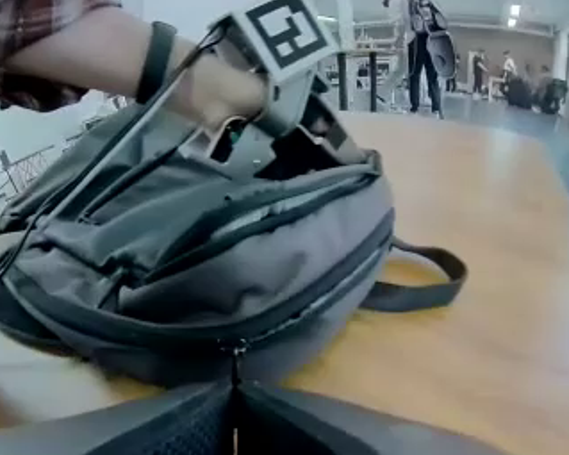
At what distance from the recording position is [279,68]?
20.7cm

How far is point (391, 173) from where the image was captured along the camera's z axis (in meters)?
0.404

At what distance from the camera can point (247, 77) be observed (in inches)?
8.55

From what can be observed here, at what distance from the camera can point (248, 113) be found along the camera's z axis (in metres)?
0.226
